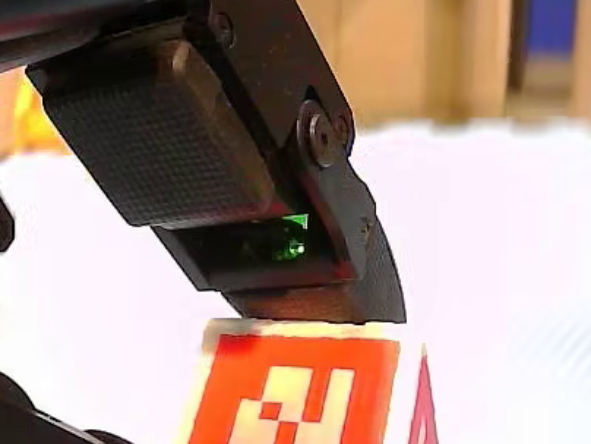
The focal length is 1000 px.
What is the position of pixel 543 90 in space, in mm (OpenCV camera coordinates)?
(689, -377, 2668)

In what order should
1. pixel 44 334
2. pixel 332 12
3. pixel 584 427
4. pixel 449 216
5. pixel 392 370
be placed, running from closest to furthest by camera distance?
pixel 392 370, pixel 584 427, pixel 44 334, pixel 449 216, pixel 332 12

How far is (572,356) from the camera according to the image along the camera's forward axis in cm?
34.8

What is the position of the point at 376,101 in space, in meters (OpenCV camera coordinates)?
(0.209, -0.312, 2.558)

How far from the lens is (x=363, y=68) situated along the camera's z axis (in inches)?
98.77

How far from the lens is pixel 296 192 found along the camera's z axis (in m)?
0.127

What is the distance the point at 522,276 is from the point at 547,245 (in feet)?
0.117

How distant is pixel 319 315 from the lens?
0.144 metres

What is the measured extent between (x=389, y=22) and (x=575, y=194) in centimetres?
203.5

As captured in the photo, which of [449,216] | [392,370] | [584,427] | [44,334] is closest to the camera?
[392,370]

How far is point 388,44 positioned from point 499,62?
31.4cm

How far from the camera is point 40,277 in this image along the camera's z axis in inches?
15.94

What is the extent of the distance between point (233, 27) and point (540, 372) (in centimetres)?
25.5

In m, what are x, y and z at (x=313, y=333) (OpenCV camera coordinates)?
(0.003, 0.016, 0.143)

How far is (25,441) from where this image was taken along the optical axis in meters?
0.088

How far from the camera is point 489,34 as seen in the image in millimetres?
2525

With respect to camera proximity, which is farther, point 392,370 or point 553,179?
point 553,179

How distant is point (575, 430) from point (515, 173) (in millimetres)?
232

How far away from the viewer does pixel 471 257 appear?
1.387ft

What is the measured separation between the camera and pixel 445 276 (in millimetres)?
407

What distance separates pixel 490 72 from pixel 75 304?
2.309m

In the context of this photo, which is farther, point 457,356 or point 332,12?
point 332,12

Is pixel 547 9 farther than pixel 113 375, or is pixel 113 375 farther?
pixel 547 9
